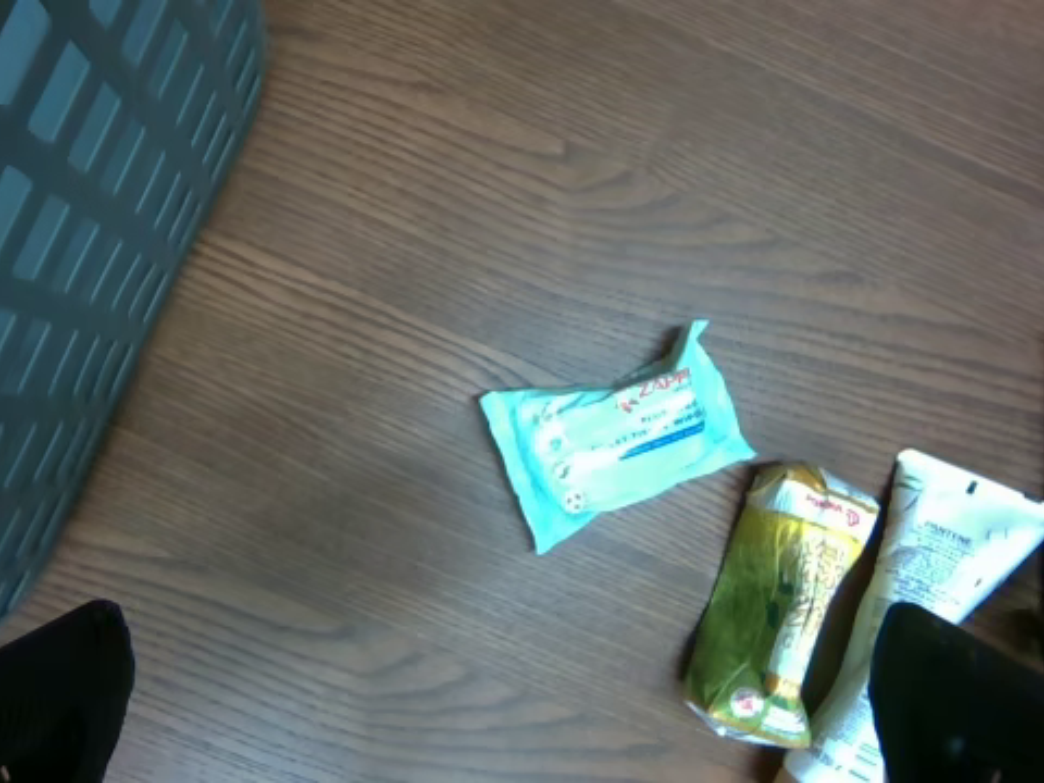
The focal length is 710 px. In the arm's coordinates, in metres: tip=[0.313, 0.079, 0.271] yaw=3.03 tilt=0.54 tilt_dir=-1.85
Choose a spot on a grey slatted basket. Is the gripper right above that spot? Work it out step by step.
Grey slatted basket: at (20, 129)
Going straight down, the gripper lands at: (433, 500)
Error right in the picture ≈ -0.111 m
Error up in the picture ≈ 0.105 m
Picture right, in the arm's axes = (cos(yaw), sin(yaw)) = (cos(3.03), sin(3.03)) = (-0.994, 0.111)
Picture up, in the arm's axes = (-sin(yaw), cos(yaw)) = (-0.111, -0.994)
Move = error right * picture right + error up * picture up = -0.111 * (-0.994, 0.111) + 0.105 * (-0.111, -0.994) = (0.099, -0.117) m
New position = tip + move = (0.313, 0.079) + (0.099, -0.117) = (0.412, -0.038) m
Length of the move = sqrt(0.099^2 + (-0.117)^2) = 0.153 m
Lined up (within 0.02 m)? 0.153 >= 0.02, so no
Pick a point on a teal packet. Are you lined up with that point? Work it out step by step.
Teal packet: at (601, 446)
Going straight down, the gripper lands at: (433, 500)
Error right in the picture ≈ 0.081 m
Error up in the picture ≈ 0.028 m
Picture right, in the arm's axes = (cos(yaw), sin(yaw)) = (cos(3.03), sin(3.03)) = (-0.994, 0.111)
Picture up, in the arm's axes = (-sin(yaw), cos(yaw)) = (-0.111, -0.994)
Move = error right * picture right + error up * picture up = 0.081 * (-0.994, 0.111) + 0.028 * (-0.111, -0.994) = (-0.084, -0.019) m
New position = tip + move = (0.313, 0.079) + (-0.084, -0.019) = (0.229, 0.060) m
Length of the move = sqrt((-0.084)^2 + (-0.019)^2) = 0.086 m
Lined up (within 0.02 m)? 0.086 >= 0.02, so no
